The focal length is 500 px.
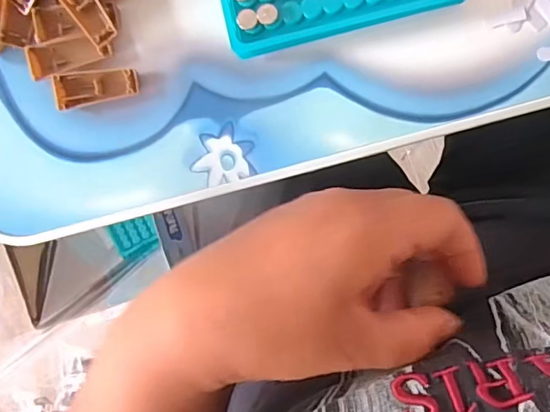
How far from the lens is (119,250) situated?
81.3 cm

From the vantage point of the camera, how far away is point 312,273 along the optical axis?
184 millimetres

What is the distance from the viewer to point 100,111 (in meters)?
0.306

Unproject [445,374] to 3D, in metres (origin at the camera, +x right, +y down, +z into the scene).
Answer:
(0.064, 0.063, 0.195)

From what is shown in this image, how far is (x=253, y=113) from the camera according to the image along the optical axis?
11.59 inches

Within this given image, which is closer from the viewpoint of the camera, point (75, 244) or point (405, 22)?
point (405, 22)

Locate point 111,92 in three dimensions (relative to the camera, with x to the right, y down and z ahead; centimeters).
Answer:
(-9.8, -6.9, 30.2)

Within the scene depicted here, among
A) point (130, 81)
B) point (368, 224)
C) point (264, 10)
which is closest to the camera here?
point (368, 224)

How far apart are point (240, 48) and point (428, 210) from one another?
0.143m

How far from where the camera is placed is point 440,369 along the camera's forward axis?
19.8 cm

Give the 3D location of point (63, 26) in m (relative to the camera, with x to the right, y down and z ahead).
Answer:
(-0.130, -0.111, 0.306)

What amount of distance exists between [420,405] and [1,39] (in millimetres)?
300

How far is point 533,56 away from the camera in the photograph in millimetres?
268

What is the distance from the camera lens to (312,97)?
0.950 feet

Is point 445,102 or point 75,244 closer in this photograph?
point 445,102

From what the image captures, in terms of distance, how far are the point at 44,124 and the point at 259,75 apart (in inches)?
5.37

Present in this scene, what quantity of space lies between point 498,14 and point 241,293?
0.690ft

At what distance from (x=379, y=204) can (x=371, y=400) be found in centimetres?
7.3

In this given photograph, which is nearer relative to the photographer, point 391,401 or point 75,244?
point 391,401

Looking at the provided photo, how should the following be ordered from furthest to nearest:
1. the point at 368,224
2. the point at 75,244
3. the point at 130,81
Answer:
1. the point at 75,244
2. the point at 130,81
3. the point at 368,224

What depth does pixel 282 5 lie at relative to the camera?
0.270 m

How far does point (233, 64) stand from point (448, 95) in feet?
0.413

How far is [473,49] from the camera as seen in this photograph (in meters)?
0.270
